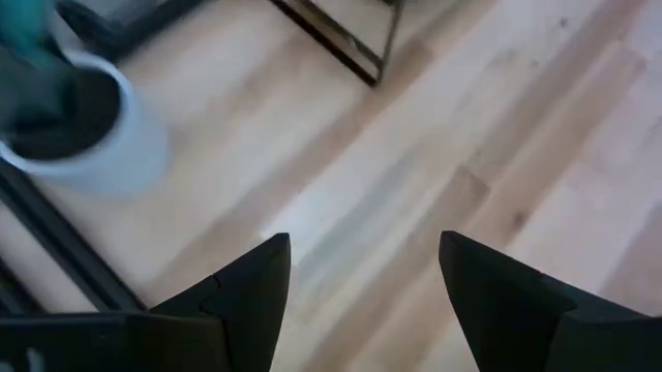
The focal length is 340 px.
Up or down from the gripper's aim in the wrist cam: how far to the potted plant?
0.8 cm up.
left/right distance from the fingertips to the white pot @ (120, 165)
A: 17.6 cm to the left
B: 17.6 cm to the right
A: 17.6 cm to the left
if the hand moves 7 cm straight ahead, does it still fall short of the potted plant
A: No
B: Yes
B: Yes
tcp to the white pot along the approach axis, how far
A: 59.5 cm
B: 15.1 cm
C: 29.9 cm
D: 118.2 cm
B: 15.1 cm
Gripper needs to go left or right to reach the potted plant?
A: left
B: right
A: left
